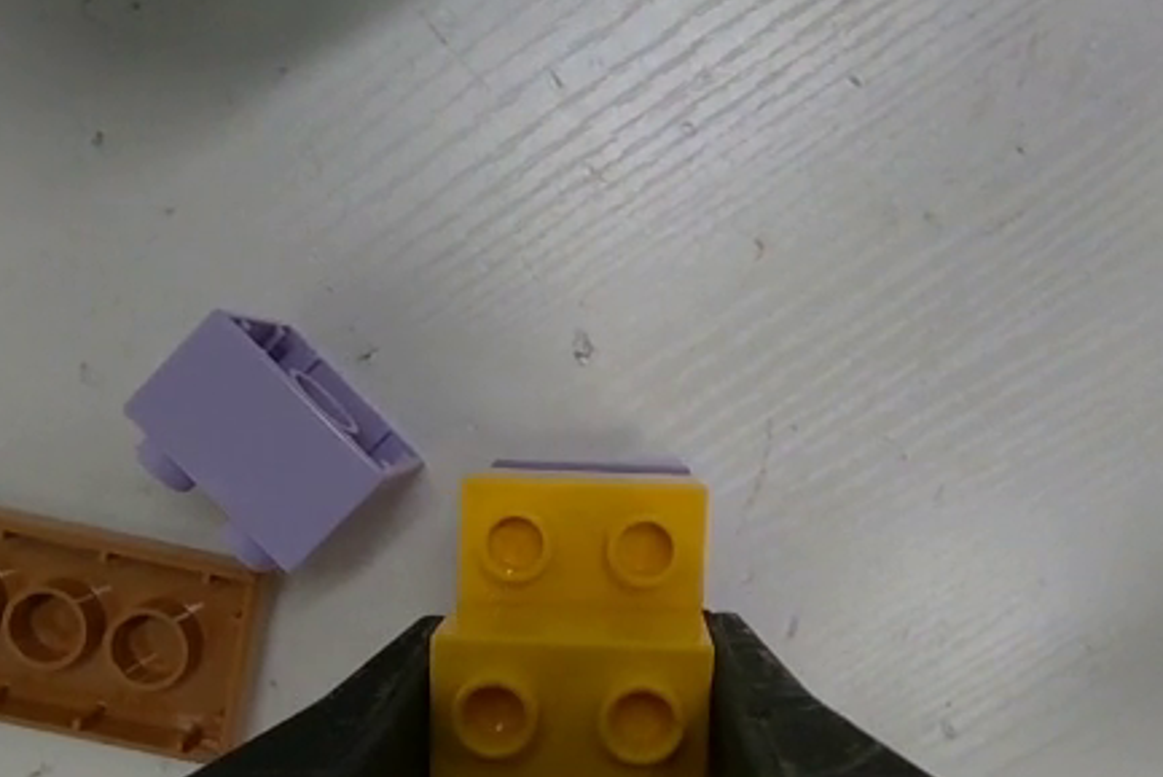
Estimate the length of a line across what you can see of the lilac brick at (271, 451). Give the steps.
Actual size ≈ 3.1 cm
Endpoints: (175, 354), (342, 522)
Size in pixels = √((342 − 175)² + (522 − 354)²) = 237 px
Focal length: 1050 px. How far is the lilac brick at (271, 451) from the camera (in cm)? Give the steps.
Depth = focal length × actual size / size in pixels = 1050 × 3.1 / 237 = 13.7 cm
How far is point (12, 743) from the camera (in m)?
0.175
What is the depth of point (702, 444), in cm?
17.1
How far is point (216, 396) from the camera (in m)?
0.138
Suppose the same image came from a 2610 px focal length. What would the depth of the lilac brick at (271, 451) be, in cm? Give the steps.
Depth = focal length × actual size / size in pixels = 2610 × 3.1 / 237 = 34.1 cm
